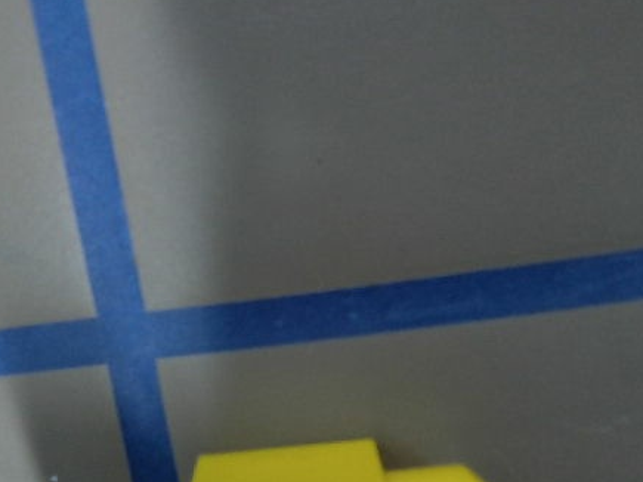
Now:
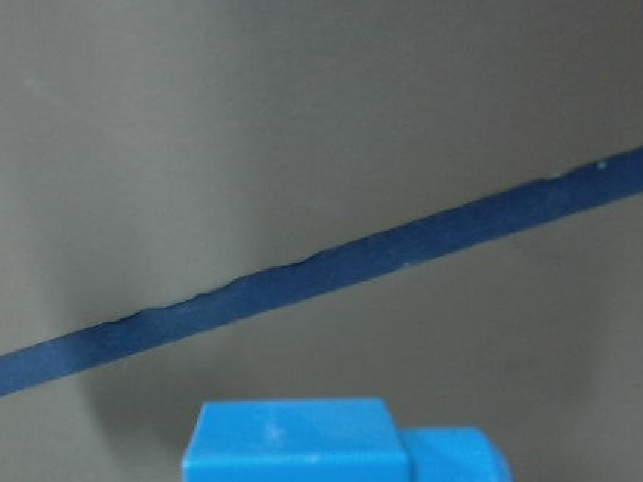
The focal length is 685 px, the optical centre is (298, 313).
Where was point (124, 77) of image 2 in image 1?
out of view
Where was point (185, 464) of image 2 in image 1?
moved
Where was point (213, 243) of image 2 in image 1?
out of view
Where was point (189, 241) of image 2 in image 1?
out of view
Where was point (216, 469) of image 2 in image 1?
moved
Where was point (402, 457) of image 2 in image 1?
moved
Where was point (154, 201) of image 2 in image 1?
out of view
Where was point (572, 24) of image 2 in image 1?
out of view
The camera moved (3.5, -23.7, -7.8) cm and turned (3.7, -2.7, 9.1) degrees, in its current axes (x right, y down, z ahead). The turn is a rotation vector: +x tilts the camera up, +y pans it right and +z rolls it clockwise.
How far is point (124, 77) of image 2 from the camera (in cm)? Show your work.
Match in image 1: out of view, so can't triangulate
Depth ≈ 15.8 cm
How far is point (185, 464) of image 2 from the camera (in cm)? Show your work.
Match in image 1: it moved, so can't triangulate
Depth ≈ 11.1 cm
